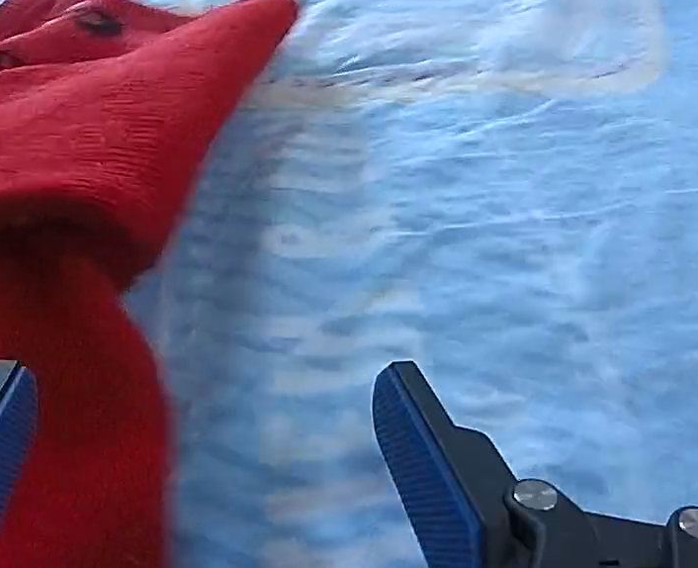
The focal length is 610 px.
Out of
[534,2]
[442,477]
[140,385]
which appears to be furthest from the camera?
[534,2]

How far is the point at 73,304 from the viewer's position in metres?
0.142

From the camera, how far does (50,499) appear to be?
0.117 meters

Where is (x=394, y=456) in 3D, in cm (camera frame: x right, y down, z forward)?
(0.9, 3.1, 10.8)

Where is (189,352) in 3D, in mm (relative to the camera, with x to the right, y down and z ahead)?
(-41, 18, 154)

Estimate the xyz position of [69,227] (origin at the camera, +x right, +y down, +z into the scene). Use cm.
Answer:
(-7.3, -1.4, 14.8)

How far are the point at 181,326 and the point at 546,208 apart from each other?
0.123m

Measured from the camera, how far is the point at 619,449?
0.143m

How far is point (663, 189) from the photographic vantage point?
0.205 m

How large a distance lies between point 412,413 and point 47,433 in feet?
0.276

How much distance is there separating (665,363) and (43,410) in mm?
166

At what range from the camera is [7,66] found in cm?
22.5

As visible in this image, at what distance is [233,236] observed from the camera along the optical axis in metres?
0.183

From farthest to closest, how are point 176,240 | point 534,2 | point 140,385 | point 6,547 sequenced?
point 534,2, point 176,240, point 140,385, point 6,547

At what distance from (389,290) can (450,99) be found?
0.104m

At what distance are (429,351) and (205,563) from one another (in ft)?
0.252

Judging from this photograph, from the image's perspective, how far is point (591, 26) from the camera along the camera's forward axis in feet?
0.964

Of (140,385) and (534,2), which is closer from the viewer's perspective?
(140,385)

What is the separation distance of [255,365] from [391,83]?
14.4cm

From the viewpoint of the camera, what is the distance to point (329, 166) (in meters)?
0.209

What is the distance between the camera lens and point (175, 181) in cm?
16.6

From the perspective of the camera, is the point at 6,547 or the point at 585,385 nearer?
the point at 6,547

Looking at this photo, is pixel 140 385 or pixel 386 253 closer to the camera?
pixel 140 385
